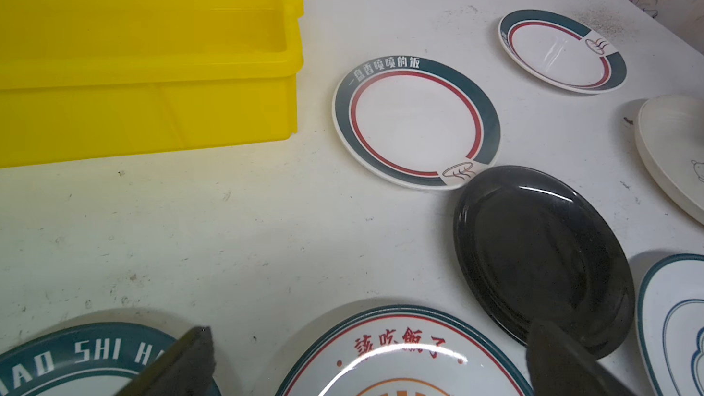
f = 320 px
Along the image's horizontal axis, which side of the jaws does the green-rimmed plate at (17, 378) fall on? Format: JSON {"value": "left"}
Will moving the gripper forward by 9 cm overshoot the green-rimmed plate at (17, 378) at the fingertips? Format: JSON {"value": true}
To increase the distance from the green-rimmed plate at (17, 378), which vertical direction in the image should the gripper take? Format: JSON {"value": "up"}
